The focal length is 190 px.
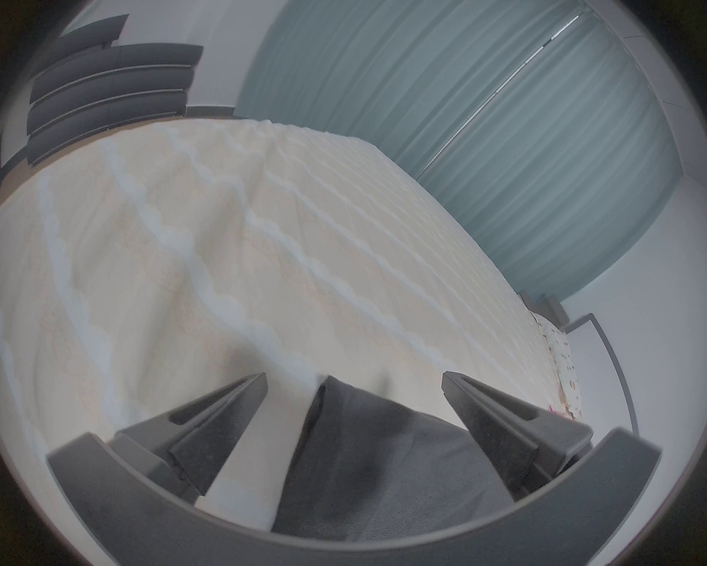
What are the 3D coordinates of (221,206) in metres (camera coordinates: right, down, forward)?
(-0.104, -0.060, 0.128)

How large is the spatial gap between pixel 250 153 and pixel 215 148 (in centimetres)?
4.5

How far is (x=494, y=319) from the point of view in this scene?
373mm

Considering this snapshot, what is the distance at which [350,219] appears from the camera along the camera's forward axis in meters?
0.233

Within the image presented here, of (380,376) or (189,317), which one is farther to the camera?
(380,376)

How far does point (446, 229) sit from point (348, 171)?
1.279 ft

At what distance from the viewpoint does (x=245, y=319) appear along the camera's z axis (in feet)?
0.323

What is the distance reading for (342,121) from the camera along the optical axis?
105.7 cm

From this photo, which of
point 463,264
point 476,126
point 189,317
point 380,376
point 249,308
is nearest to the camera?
point 189,317

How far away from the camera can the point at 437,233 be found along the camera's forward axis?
18.25 inches

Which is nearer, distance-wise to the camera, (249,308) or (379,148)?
(249,308)

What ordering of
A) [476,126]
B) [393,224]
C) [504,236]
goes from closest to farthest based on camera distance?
[393,224] → [476,126] → [504,236]

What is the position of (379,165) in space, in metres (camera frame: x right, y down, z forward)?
(0.090, -0.392, 0.575)

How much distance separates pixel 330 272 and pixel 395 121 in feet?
4.330

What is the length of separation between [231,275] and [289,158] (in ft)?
0.741

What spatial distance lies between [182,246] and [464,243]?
79.8 cm

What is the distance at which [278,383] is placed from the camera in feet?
0.297

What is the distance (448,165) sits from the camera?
1.021m

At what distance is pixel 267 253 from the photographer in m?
0.133

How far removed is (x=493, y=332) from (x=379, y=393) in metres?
0.337

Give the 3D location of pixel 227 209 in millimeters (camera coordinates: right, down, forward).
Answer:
(-100, -59, 131)

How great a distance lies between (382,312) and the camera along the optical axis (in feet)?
0.551

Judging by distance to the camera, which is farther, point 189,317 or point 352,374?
point 352,374
